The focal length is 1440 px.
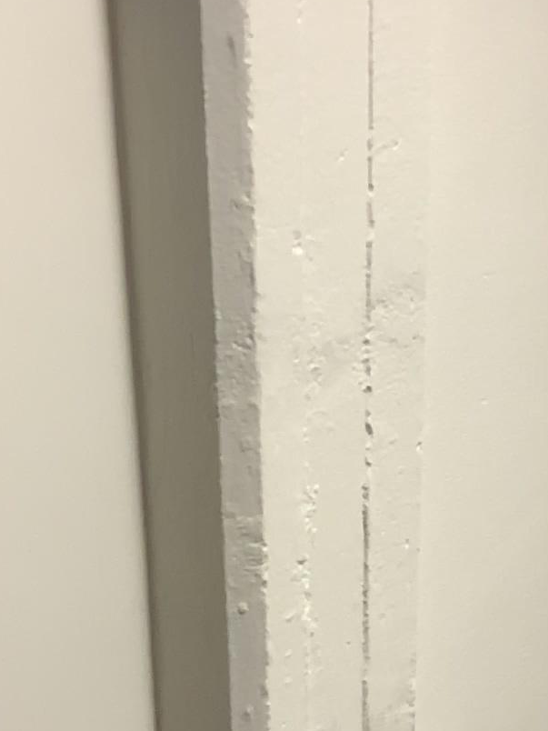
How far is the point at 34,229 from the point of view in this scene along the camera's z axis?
1.08 meters

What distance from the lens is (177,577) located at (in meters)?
1.22

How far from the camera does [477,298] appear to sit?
1342 millimetres

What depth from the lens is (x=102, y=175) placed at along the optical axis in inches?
43.9

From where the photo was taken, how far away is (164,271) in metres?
1.14

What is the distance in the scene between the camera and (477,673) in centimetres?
150

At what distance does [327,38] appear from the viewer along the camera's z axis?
43.0 inches

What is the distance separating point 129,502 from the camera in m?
1.22

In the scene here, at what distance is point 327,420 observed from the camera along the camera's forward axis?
3.93 ft
